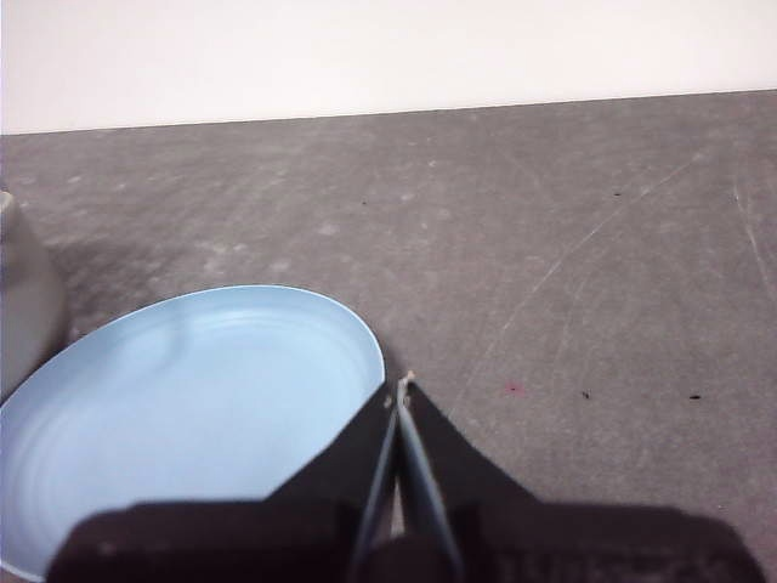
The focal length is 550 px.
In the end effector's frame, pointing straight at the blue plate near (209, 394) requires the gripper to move down.
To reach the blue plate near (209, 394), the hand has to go left.
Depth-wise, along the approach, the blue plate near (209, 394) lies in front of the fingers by 15cm.
